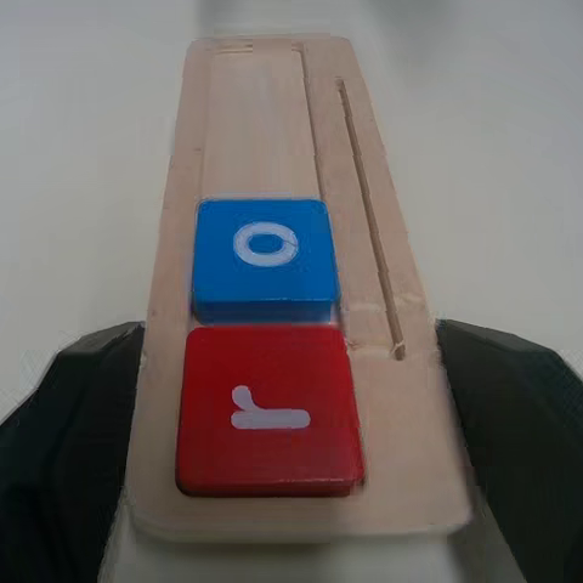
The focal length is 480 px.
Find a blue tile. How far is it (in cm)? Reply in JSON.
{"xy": [265, 264], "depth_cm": 10.5}
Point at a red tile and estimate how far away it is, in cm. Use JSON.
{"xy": [294, 443], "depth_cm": 8.1}
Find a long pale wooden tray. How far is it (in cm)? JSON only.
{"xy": [275, 118], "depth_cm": 15.0}
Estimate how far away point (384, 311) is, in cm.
10.4
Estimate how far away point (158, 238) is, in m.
0.122
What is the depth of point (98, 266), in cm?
12.8
